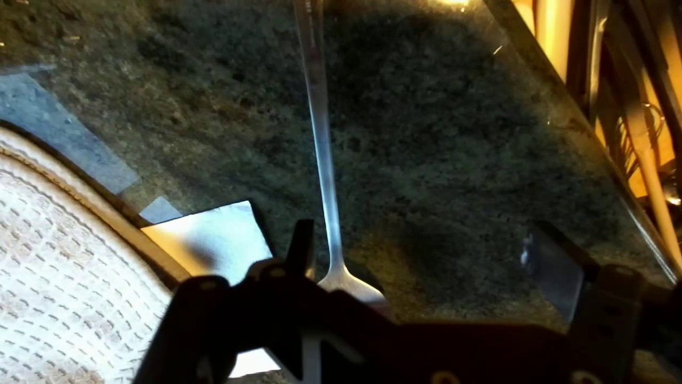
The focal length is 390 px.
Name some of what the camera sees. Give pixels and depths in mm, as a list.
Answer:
- folded towel (64, 309): 302 mm
- spatula (325, 159): 269 mm

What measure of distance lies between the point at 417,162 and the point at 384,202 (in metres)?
0.037

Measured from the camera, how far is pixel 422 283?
0.304m

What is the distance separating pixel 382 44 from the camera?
0.238 m

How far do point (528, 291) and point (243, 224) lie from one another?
0.223 metres

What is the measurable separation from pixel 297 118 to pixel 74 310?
230 millimetres

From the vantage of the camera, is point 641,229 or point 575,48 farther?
point 575,48

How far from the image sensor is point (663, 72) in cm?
36.0

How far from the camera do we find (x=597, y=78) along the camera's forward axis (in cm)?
36.1

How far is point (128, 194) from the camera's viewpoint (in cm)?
28.7

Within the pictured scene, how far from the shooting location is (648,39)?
35.1 centimetres

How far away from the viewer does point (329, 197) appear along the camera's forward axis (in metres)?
0.279

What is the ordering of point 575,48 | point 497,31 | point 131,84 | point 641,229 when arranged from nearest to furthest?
point 497,31 → point 131,84 → point 641,229 → point 575,48

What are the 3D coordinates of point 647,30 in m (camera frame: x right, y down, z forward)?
(0.269, -0.145, 0.348)

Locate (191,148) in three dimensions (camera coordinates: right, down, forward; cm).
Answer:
(-10.6, -3.1, 27.0)

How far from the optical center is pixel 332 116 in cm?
25.7

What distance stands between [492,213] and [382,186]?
0.264 ft

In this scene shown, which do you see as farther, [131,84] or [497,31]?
[131,84]
